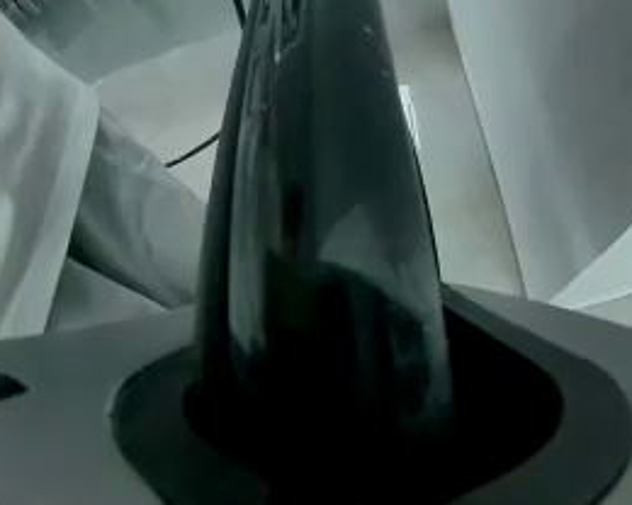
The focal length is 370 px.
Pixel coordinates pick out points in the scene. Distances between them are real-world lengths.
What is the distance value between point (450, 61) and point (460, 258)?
0.688m

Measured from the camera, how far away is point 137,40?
58.84 inches

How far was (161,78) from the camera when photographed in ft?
4.854

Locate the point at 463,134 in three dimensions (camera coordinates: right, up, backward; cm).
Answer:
(45.1, 34.1, -103.1)

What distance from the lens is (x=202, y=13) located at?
1.336 meters

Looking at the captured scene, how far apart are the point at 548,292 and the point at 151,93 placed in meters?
1.734

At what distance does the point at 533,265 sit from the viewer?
705mm

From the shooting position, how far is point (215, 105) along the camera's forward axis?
152.0cm

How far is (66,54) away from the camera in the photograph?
181.7cm

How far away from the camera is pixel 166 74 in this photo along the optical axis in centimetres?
144.3

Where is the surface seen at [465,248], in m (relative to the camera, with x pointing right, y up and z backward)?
(0.396, -0.006, -0.968)

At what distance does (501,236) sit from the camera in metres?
0.926

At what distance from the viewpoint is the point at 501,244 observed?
0.925 m

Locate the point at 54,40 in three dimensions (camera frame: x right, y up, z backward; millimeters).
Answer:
(-1884, 1258, -2036)
